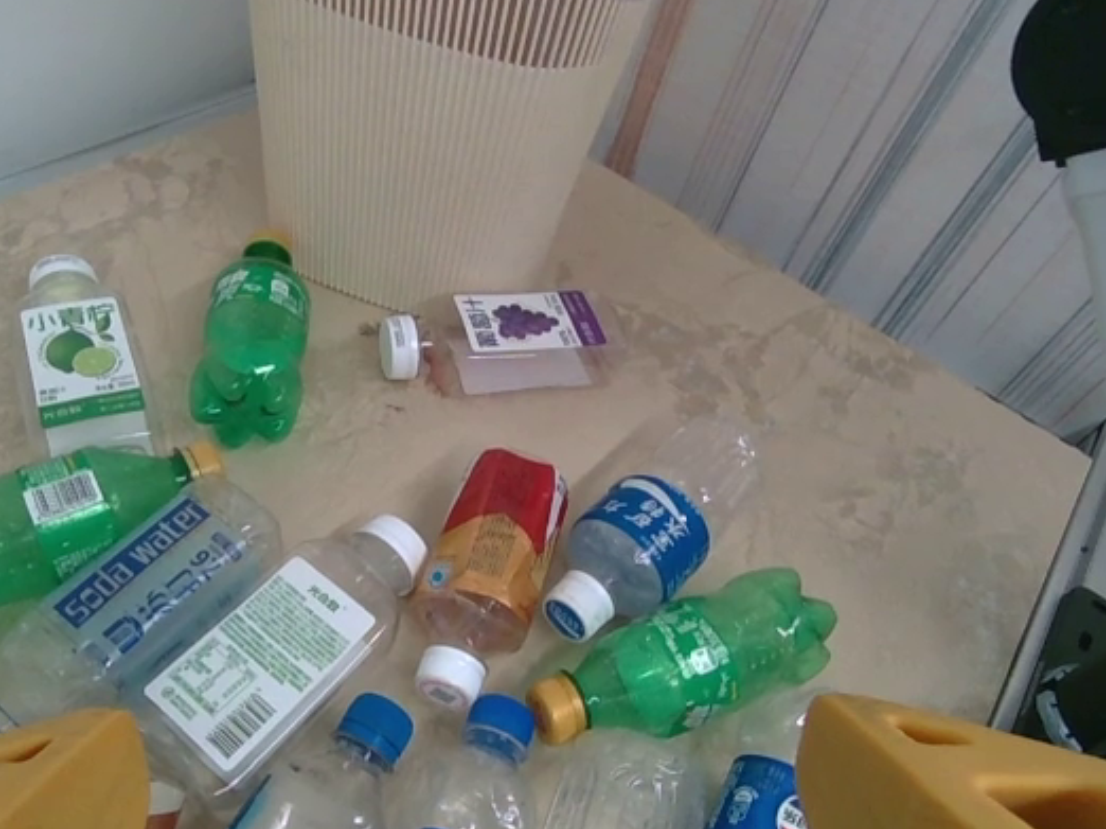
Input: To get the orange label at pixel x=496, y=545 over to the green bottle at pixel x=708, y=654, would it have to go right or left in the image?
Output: Right.
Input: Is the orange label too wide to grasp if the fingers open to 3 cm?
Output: Yes.
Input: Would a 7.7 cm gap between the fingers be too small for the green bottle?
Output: No.
